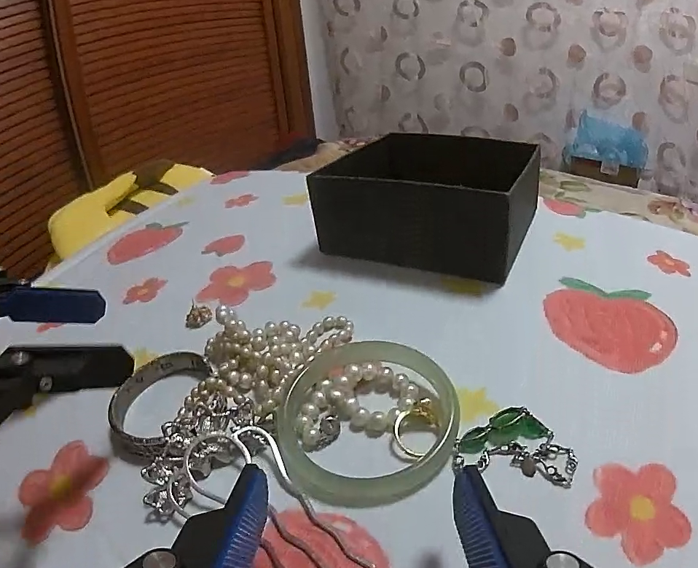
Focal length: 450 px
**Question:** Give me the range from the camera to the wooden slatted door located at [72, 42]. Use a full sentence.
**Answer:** The distance between the lens and the wooden slatted door located at [72, 42] is 73.1 cm.

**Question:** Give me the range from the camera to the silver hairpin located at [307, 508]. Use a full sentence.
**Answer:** The distance between the lens and the silver hairpin located at [307, 508] is 14.3 cm.

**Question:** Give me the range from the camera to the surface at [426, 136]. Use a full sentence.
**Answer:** The distance between the lens and the surface at [426, 136] is 35.3 cm.

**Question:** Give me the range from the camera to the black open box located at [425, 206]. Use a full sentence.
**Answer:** The distance between the lens and the black open box located at [425, 206] is 25.0 cm.

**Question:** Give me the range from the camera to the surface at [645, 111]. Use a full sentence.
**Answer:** The distance between the lens and the surface at [645, 111] is 158.8 cm.

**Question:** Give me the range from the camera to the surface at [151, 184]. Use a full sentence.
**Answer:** The distance between the lens and the surface at [151, 184] is 76.3 cm.

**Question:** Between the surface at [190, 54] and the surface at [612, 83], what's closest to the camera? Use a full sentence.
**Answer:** In the comparison between the surface at [190, 54] and the surface at [612, 83], the closer to the camera is the surface at [190, 54].

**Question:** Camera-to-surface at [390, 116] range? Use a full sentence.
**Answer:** From the viewpoint of this photo, the surface at [390, 116] is 224.0 cm away.

